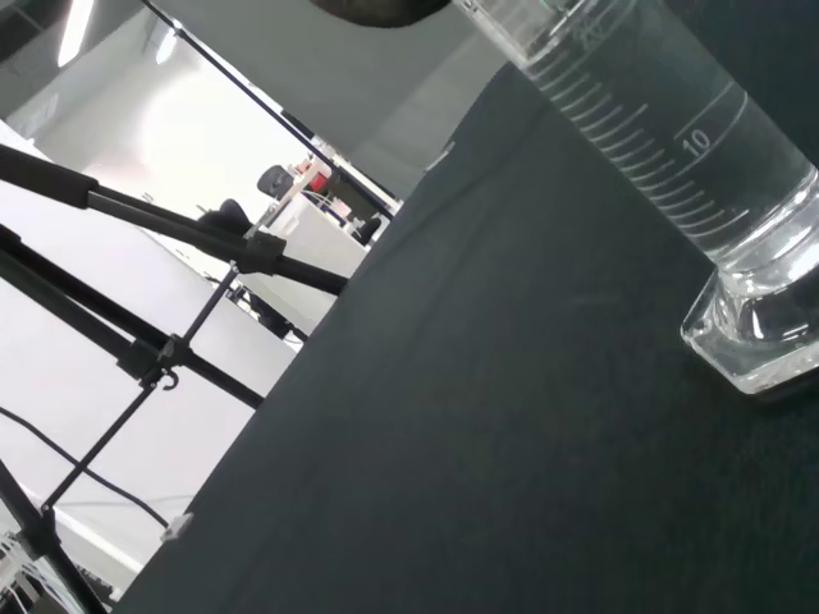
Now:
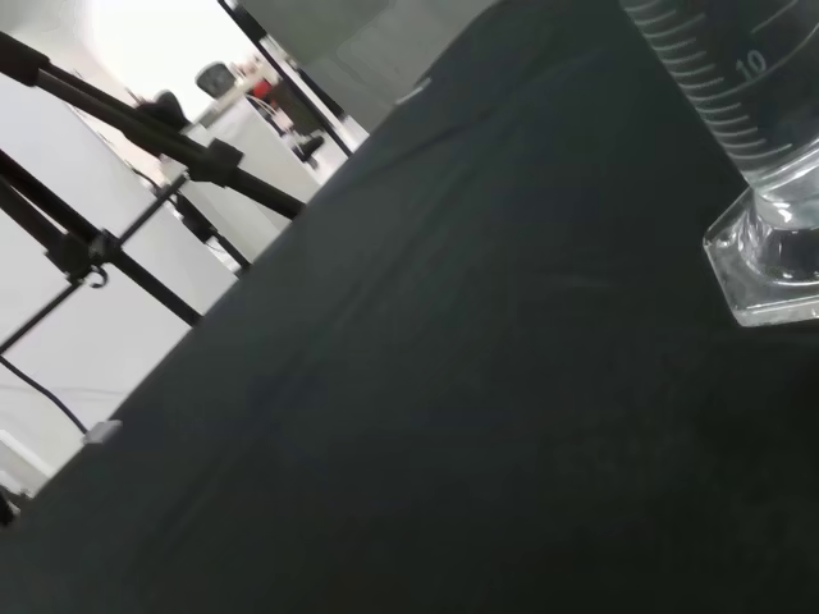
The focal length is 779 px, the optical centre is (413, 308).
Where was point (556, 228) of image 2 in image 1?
[564, 258]
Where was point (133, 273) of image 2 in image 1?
[204, 371]
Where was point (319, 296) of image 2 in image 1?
[360, 363]
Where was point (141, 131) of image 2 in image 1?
[190, 235]
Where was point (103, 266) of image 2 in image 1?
[172, 368]
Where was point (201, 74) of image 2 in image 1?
[261, 179]
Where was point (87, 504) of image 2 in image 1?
[162, 598]
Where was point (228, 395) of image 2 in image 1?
[282, 472]
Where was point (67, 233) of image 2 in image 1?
[134, 341]
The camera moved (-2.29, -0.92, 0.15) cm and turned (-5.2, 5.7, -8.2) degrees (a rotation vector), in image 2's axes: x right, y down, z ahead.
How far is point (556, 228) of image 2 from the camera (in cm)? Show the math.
In image 1: (564, 258)
Lens distortion: small
With the camera's turn undone = (564, 258) rotated by (5.2, -5.7, 8.2) degrees = (497, 204)
Disparity in x = 497 − 556 = -59 px
Pixels from centre = 497 − 413 = 84 px
Depth = (focal length × move right − pixels from centre × move ahead) ÷ disparity = (779 × (-2.29) − 84 × 0.15) ÷ (-59) = (-1783.91 − 12.6) ÷ (-59) = -1796.51 ÷ (-59) = 30.4 cm
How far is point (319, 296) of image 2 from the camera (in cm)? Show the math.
In image 1: (360, 363)
Lens distortion: small
With the camera's turn undone = (360, 363) rotated by (5.2, -5.7, 8.2) degrees = (279, 279)
Disparity in x = 279 − 319 = -40 px
Pixels from centre = 279 − 413 = -134 px
Depth = (focal length × move right − pixels from centre × move ahead) ÷ disparity = (779 × (-2.29) − (-134) × 0.15) ÷ (-40) = (-1783.91 − (-20.1)) ÷ (-40) = -1763.81 ÷ (-40) = 44.1 cm
